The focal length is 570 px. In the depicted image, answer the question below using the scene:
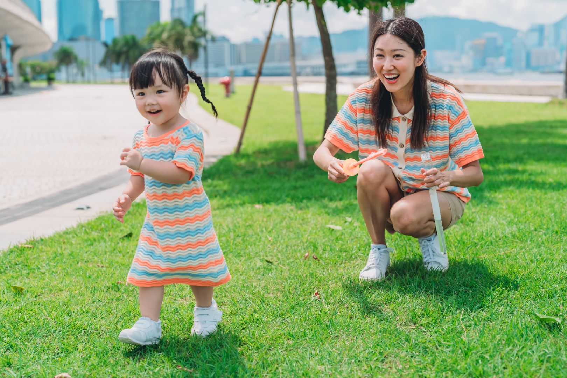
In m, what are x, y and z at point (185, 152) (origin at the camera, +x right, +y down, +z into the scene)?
(-0.40, -0.15, 2.31)

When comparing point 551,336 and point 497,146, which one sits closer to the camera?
point 551,336

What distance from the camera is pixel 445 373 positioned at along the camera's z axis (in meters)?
2.12

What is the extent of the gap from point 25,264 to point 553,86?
2441 cm

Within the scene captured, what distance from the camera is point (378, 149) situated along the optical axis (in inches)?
123

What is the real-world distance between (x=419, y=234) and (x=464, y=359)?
3.25 feet

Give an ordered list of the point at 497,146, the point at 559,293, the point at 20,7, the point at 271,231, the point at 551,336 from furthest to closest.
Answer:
the point at 20,7
the point at 497,146
the point at 271,231
the point at 559,293
the point at 551,336

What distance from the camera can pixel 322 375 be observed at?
7.06ft

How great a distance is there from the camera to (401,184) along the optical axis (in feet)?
10.3

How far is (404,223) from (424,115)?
57 centimetres

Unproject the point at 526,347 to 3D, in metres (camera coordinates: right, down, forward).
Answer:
(0.95, 0.62, 2.22)

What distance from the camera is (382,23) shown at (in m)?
2.90

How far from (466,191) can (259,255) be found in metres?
1.34

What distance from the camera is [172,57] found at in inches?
94.0

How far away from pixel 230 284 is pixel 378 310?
0.88 metres

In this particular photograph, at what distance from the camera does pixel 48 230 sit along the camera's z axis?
4.57 metres

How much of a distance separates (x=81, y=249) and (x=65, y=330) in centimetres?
138

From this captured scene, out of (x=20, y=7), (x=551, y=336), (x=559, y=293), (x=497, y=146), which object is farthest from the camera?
(x=20, y=7)

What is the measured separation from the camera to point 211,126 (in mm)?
12891

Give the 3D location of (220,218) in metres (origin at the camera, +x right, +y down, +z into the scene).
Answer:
(-0.51, 0.24, 4.65)

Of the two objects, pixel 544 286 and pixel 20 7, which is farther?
pixel 20 7

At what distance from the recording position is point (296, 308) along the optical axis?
9.09 ft
